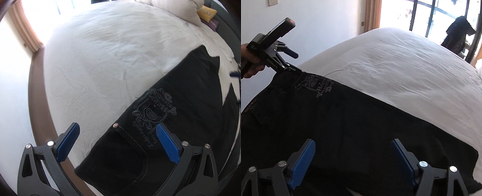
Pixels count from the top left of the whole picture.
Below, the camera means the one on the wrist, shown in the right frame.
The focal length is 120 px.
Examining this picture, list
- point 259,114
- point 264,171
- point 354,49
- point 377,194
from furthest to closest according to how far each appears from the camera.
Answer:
point 354,49 > point 259,114 > point 377,194 > point 264,171

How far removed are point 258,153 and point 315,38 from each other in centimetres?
134.6

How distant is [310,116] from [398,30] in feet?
3.436

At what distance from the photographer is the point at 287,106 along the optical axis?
0.247 metres

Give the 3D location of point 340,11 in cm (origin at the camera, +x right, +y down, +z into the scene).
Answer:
(-24.3, -116.7, 122.5)

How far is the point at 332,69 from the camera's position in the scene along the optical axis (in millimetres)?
375

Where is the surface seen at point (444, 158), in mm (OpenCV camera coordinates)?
(202, 135, 199)

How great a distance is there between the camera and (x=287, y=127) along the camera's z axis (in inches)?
8.43

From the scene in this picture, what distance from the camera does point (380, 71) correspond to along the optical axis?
1.293ft

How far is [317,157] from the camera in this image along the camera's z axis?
0.591 ft

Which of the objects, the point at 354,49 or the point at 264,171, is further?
the point at 354,49

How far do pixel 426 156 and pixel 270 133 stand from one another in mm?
355

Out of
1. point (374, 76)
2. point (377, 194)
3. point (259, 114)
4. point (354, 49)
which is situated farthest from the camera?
point (354, 49)

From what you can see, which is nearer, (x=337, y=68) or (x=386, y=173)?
(x=386, y=173)

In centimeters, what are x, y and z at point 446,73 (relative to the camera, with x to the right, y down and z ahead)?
(45.5, -13.8, 49.2)

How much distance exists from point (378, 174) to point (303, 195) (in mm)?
144

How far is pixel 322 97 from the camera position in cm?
27.9

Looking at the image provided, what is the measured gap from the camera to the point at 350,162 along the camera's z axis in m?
0.181

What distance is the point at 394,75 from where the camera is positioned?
390 millimetres

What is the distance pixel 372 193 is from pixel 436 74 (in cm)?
53.0

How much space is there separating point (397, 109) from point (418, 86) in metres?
0.152

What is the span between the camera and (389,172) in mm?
177

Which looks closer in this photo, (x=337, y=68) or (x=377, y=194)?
(x=377, y=194)
